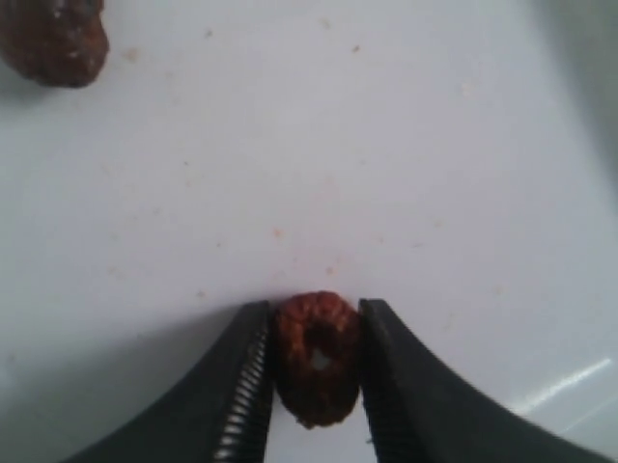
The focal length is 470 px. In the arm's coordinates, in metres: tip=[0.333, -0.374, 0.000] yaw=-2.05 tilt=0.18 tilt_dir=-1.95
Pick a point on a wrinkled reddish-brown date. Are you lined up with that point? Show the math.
Wrinkled reddish-brown date: at (316, 325)
Spot straight below the gripper: (314, 336)
Gap right in the image ~ -0.001 m
Gap up in the image ~ 0.011 m
Image right, in the arm's axes = (cos(yaw), sin(yaw)) = (cos(-2.05), sin(-2.05)) = (-0.461, -0.887)
Image up, in the arm's axes = (-sin(yaw), cos(yaw)) = (0.887, -0.461)
Move = gap right * image right + gap up * image up = -0.001 * (-0.461, -0.887) + 0.011 * (0.887, -0.461) = (0.010, -0.004) m
New position = tip + move = (0.333, -0.374) + (0.010, -0.004) = (0.343, -0.378) m
Distance to move = sqrt(0.010**2 + (-0.004)**2) = 0.011 m
Lined up (within 0.02 m)? 0.011 < 0.02, so yes
